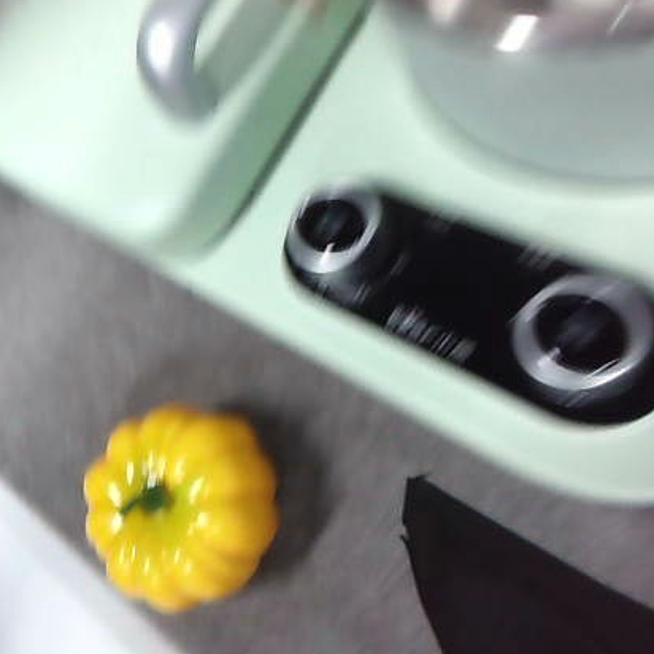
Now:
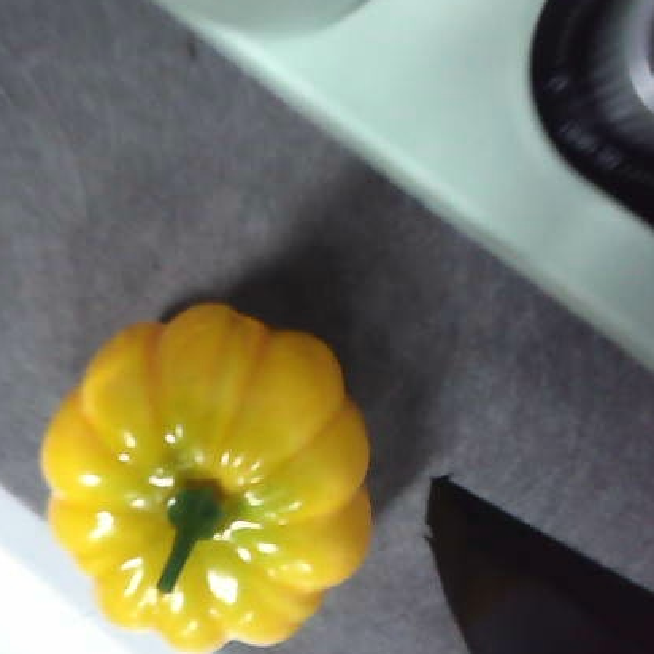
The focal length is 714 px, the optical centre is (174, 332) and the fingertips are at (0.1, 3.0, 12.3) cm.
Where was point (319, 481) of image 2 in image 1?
[220, 478]
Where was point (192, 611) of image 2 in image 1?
[156, 569]
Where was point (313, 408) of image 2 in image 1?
[216, 441]
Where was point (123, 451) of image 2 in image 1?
[124, 474]
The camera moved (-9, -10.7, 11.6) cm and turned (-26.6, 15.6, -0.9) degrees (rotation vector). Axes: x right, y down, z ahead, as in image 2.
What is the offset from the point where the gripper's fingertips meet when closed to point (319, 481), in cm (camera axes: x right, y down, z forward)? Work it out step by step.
Match in image 1: (220, 478)
Lens distortion: small
Corrected for the turn = (220, 478) rotated by (26.6, -15.6, 0.9) degrees = (19, 137)
Disparity in y = 137 - 481 = -344 px
Pixels from centre = 137 - 332 = -195 px
Depth = (focal length · move down - pixels from centre · move ahead) / disparity = (714 · (-10.7) - (-195) · 11.6) / (-344) = (-7639.8 - (-2262)) / (-344) = -5377.8 / (-344) = 15.6 cm
Right of the camera = (x - centre x) · depth / focal length = (319 - 174) · 15.6 / 714 = 3.2 cm
Down from the camera = (y - centre y) · depth / focal length = (481 - 332) · 15.6 / 714 = 3.3 cm
From the fingertips = (right, down, depth) - fingertips = (3.2, 3.3, 15.6) - (0.1, 3.0, 12.3) = (3.1, 0.3, 3.3) cm
If I closed now, would that point be between the fingertips? no
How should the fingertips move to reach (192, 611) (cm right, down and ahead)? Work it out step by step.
Match in image 1: (156, 569)
Lens distortion: small
Corrected for the turn = (156, 569) rotated by (26.6, -15.6, 0.9) degrees = (-45, 227)
Disparity in y = 227 - 611 = -384 px
Pixels from centre = 227 - 332 = -105 px
Depth = (focal length · move down - pixels from centre · move ahead) / disparity = (714 · (-10.7) - (-105) · 11.6) / (-384) = (-7639.8 - (-1218)) / (-384) = -6421.8 / (-384) = 16.7 cm
Right of the camera = (x - centre x) · depth / focal length = (192 - 174) · 16.7 / 714 = 0.4 cm
Down from the camera = (y - centre y) · depth / focal length = (611 - 332) · 16.7 / 714 = 6.5 cm
From the fingertips = (right, down, depth) - fingertips = (0.4, 6.5, 16.7) - (0.1, 3.0, 12.3) = (0.3, 3.5, 4.4) cm
If I closed now, would that point be between the fingertips? no
